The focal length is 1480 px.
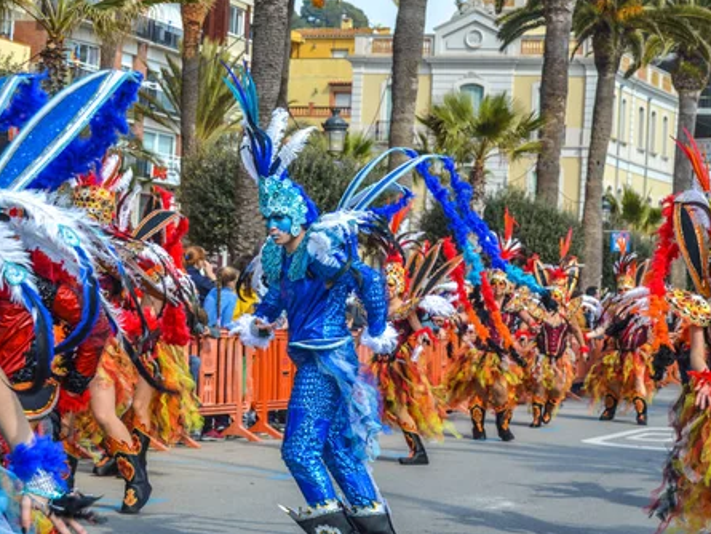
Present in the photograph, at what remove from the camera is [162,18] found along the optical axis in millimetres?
55480

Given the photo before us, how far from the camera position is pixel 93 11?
18670 mm

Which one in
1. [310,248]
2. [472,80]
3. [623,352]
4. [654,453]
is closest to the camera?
[310,248]

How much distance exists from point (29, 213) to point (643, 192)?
61.6m

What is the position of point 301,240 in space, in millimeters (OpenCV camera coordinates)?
(-301, -146, 8246)

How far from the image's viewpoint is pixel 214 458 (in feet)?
44.0

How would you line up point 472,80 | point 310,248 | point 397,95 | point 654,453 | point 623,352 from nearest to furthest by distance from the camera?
point 310,248, point 654,453, point 623,352, point 397,95, point 472,80

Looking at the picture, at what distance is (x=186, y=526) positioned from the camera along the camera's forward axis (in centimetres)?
945

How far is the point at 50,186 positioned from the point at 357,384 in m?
3.89

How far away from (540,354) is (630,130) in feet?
152

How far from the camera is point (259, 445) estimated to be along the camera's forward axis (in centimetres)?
1469

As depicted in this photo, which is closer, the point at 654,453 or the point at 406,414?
the point at 406,414

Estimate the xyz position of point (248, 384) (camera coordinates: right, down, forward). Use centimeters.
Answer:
(-111, 122, 1544)

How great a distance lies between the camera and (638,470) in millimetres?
13508

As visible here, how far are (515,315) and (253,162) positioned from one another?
9576 mm

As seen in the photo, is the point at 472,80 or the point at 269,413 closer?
the point at 269,413

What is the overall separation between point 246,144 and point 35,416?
2.58 meters

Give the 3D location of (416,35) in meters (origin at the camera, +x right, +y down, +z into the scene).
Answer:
(0.95, -3.60, 23.09)

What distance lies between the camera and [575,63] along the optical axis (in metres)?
59.7

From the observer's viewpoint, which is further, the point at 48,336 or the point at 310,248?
the point at 310,248

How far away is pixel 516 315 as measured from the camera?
17.5m

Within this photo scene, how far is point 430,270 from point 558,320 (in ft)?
16.9

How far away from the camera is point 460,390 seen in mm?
15784
